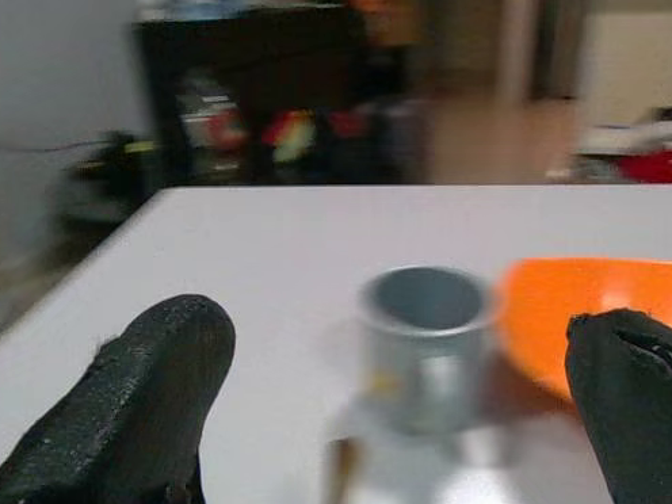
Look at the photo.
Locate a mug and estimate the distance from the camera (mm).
(428,342), 366 millimetres
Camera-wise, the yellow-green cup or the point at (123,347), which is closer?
no yellow-green cup visible
